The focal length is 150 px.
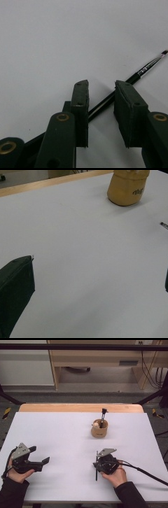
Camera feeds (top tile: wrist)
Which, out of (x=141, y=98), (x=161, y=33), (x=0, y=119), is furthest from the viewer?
(x=161, y=33)

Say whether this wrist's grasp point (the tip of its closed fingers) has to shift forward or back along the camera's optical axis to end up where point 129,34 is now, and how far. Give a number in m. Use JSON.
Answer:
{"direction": "forward", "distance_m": 0.022}

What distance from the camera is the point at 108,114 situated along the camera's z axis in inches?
4.22

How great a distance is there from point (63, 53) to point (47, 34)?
0.025 meters

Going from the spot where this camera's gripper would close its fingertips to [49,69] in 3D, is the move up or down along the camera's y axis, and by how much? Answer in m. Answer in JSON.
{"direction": "up", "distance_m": 0.018}

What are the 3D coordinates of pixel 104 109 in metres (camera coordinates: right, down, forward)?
(0.015, 0.018, 0.108)

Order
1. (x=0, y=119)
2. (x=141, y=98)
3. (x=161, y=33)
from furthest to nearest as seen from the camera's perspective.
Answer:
(x=161, y=33), (x=0, y=119), (x=141, y=98)

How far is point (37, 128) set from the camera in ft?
0.345

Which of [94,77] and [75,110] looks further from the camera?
[94,77]

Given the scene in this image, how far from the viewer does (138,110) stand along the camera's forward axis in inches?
2.59

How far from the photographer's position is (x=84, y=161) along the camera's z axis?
0.096m

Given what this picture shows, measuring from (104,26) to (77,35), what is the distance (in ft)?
0.086

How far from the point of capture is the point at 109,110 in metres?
0.108

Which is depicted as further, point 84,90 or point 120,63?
point 120,63

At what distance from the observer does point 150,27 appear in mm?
136

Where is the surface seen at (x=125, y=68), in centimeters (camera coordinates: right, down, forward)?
(3.3, -1.2, 12.1)

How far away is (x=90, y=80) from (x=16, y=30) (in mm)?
83

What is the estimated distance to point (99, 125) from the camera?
0.104m

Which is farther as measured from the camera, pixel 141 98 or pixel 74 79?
pixel 74 79

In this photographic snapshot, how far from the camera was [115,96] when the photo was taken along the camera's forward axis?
0.086m

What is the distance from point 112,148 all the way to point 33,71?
0.082 m

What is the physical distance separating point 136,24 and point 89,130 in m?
0.103

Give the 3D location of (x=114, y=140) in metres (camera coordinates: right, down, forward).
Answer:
(0.020, 0.037, 0.100)

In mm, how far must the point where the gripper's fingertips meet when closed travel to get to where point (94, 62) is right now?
27

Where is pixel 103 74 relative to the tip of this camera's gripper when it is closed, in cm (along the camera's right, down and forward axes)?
(0.3, -1.4, 0.7)

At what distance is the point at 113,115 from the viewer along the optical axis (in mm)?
107
